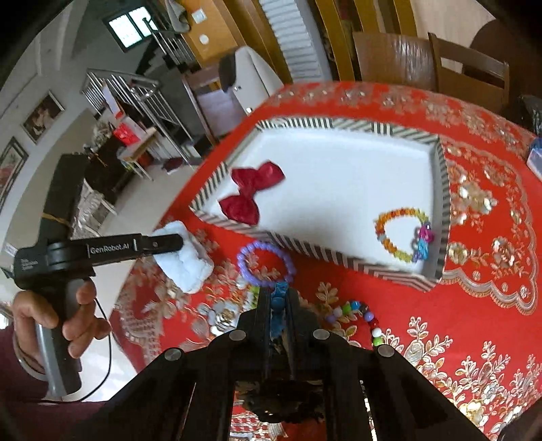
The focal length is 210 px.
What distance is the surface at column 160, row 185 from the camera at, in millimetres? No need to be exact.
2097 mm

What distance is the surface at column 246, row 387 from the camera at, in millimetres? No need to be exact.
162 mm

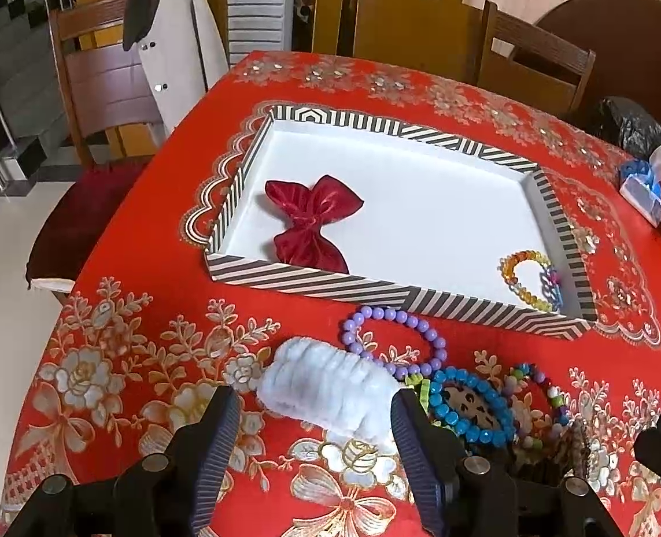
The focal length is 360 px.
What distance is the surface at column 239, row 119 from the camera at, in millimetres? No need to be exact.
420 mm

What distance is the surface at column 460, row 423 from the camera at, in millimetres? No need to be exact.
206 mm

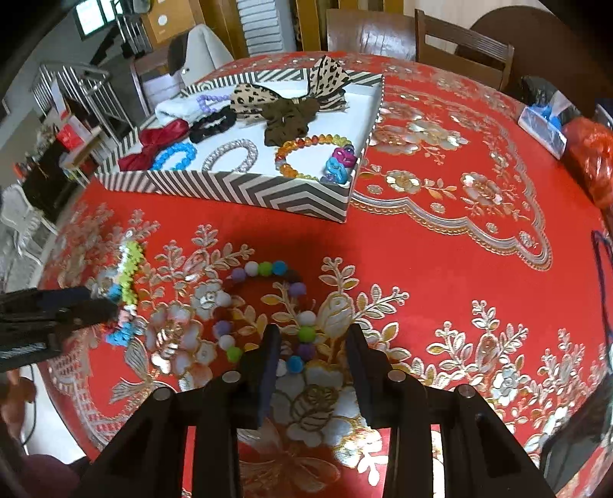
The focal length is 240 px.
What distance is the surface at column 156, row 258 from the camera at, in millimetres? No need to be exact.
165 mm

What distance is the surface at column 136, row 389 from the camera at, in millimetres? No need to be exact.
122 mm

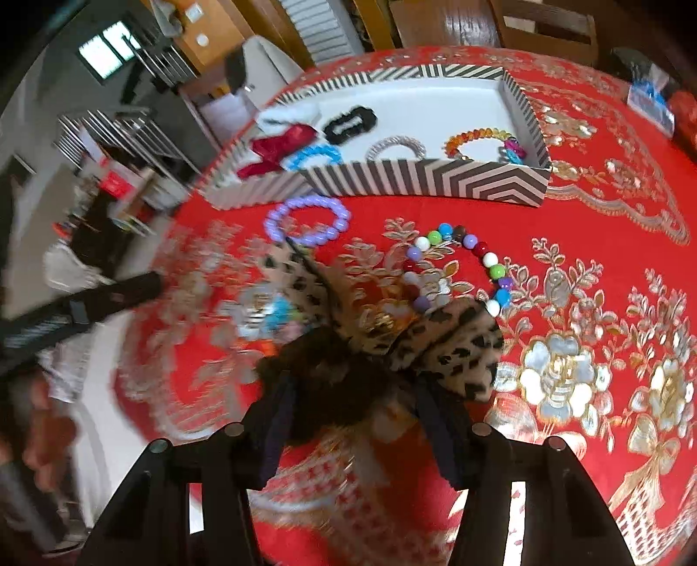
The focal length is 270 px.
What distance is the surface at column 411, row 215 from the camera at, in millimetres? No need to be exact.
183 mm

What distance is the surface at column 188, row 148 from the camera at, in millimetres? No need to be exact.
1735 mm

